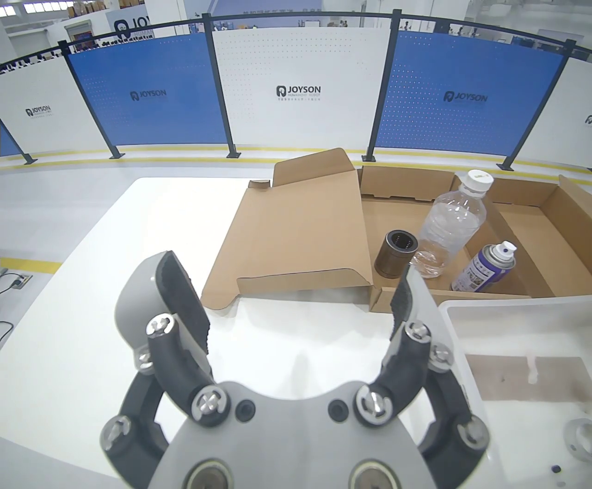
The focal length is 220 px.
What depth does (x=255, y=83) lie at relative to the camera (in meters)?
1.975

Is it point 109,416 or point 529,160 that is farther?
point 529,160

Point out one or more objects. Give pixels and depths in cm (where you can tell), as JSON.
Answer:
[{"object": "small spray can", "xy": [485, 269], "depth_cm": 29.1}, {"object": "clear water bottle", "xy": [450, 232]}, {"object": "dark metal sleeve", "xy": [395, 254], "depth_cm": 33.6}]

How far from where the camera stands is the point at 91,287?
1.260ft

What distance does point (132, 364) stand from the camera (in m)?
0.300

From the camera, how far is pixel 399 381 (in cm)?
6.8

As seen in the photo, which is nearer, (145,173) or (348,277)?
(348,277)

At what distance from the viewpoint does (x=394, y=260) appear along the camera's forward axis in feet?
1.133

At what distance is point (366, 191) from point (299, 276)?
323 millimetres

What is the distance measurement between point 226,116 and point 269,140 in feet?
1.607

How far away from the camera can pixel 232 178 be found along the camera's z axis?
1.962 feet

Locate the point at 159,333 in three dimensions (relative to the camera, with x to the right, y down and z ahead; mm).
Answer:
(-48, 29, 78)

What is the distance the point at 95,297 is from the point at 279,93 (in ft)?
7.532

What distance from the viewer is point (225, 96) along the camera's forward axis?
2.076 meters

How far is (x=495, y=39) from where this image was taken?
1.533 m

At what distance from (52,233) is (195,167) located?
4.499 feet

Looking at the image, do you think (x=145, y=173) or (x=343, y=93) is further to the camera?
(x=145, y=173)

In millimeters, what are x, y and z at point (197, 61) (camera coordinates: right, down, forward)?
(-844, -1717, 1881)
